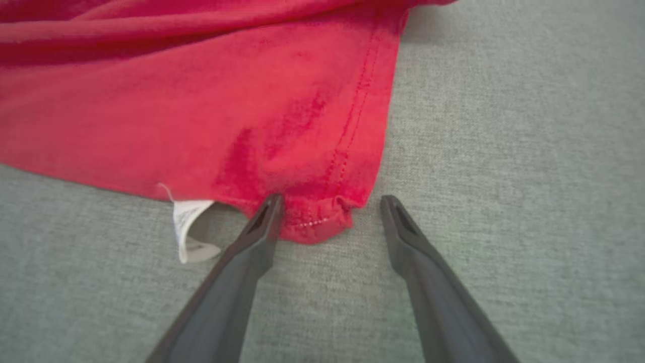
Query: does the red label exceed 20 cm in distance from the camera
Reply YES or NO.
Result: Red label not found.
Query: What depth would a depth sensor at the camera report for the small white label?
Result: About 10 cm.
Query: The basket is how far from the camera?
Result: Not visible.
